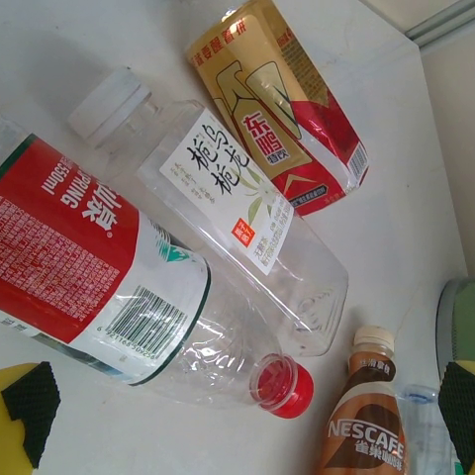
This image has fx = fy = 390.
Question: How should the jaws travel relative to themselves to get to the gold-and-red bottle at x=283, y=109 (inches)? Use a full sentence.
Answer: It's 1.0 inches to the right, 1.5 inches up and 7.2 inches forward.

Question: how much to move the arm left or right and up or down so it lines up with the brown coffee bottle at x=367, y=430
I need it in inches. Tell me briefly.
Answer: Jog 3.3 inches to the right and 6.1 inches down.

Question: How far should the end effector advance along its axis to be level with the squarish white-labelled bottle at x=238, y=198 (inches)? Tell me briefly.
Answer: Close to 4.9 inches.

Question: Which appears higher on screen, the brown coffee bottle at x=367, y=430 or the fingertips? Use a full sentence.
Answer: The fingertips are higher in the photo.

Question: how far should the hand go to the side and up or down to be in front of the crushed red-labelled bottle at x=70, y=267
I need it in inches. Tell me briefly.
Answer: Correction is 2.4 inches to the left and 0.2 inches up.

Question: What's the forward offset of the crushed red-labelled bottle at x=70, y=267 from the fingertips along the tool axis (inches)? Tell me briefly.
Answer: Approximately 1.8 inches.

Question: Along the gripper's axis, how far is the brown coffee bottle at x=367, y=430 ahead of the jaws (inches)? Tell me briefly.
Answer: It's 4.2 inches.

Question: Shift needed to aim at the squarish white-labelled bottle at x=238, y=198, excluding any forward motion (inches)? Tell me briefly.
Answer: Jog 0.1 inches to the left and 0.1 inches up.

